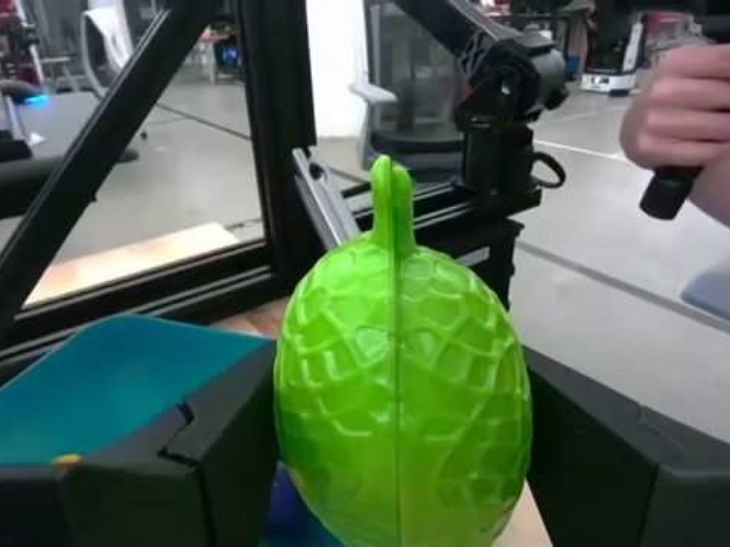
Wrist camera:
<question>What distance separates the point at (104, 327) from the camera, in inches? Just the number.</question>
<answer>9.0</answer>
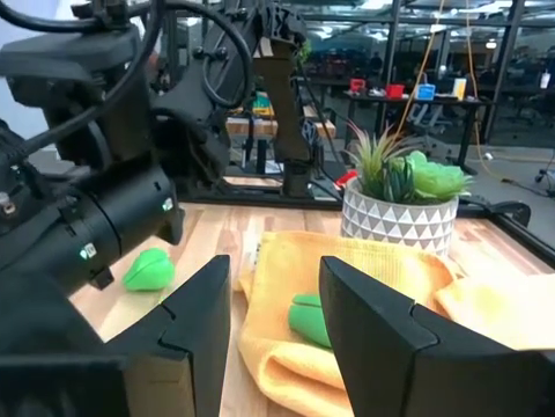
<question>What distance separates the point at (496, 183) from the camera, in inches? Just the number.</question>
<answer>143.7</answer>
